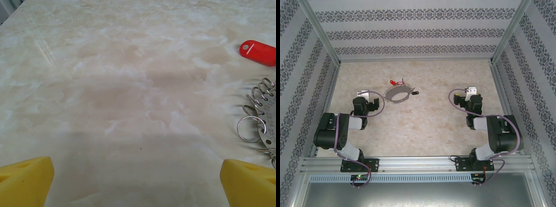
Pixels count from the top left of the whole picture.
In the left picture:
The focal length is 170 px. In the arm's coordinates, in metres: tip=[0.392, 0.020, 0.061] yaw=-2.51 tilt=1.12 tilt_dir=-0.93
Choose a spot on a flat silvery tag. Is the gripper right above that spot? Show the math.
Flat silvery tag: at (268, 125)
Going straight down, the gripper lands at: (138, 187)
Error right in the picture ~ 0.118 m
Error up in the picture ~ 0.049 m
Picture right, in the arm's axes = (cos(yaw), sin(yaw)) = (cos(-2.51), sin(-2.51)) = (-0.807, -0.590)
Picture up, in the arm's axes = (-sin(yaw), cos(yaw)) = (0.590, -0.807)
Move = error right * picture right + error up * picture up = 0.118 * (-0.807, -0.590) + 0.049 * (0.590, -0.807) = (-0.066, -0.109) m
Goal = tip + move = (0.392, 0.020) + (-0.066, -0.109) = (0.326, -0.089) m
Distance to move = sqrt((-0.066)**2 + (-0.109)**2) = 0.127 m
Lined up (within 0.02 m)? 0.127 >= 0.02, so no
